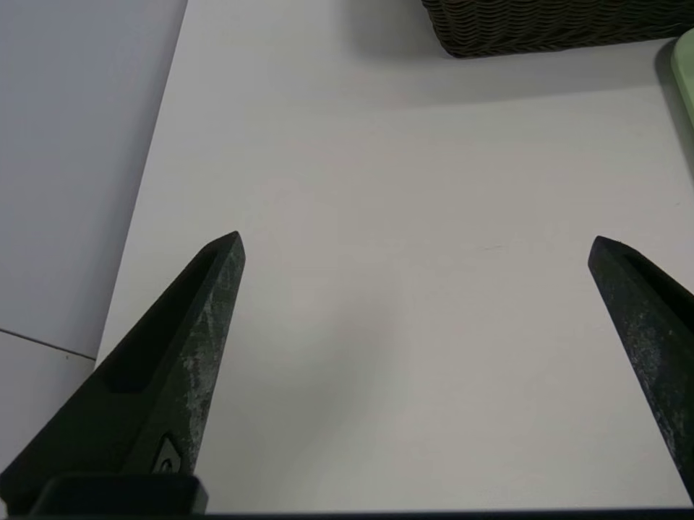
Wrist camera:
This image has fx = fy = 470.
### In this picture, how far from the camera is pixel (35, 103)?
31.6 centimeters

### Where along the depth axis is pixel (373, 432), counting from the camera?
27.6 centimeters

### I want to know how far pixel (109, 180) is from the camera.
38.4 centimeters

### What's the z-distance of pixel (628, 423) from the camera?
24.7 centimeters

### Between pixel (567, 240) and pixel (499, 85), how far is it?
14.6 centimeters

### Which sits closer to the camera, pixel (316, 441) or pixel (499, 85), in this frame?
pixel (316, 441)

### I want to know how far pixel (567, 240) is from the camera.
30.0 centimeters

